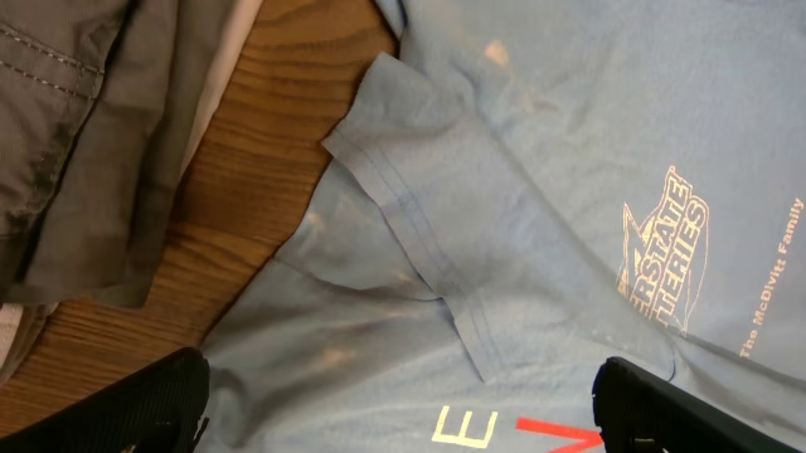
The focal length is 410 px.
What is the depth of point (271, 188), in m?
0.20
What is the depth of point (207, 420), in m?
0.20
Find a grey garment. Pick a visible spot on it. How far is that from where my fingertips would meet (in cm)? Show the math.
Where the fingertips would meet: pixel (400, 372), depth ≈ 9.5 cm
Grey garment: pixel (93, 253), depth ≈ 13.1 cm
Ahead = object depth − fingertip depth = 13.1 − 9.5 = 3.6 cm
Right of the fingertips ≈ -9.9 cm
Down from the fingertips ≈ -2.5 cm
Total distance = √(ahead² + right² + down²) = √(3.6² + (-9.9)² + (-2.5)²) = 10.8 cm
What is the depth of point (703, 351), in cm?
24.3
